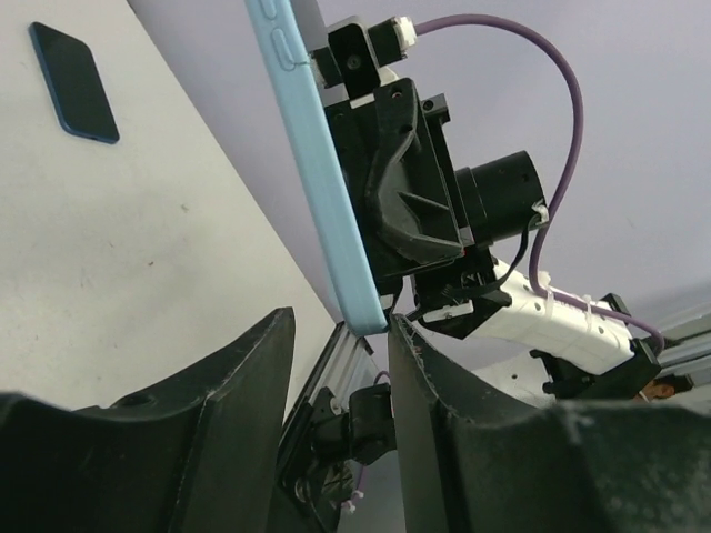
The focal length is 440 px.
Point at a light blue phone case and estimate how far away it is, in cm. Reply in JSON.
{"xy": [284, 54], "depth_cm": 11.9}
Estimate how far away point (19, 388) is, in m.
0.347
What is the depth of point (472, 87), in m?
0.695
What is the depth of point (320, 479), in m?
0.598
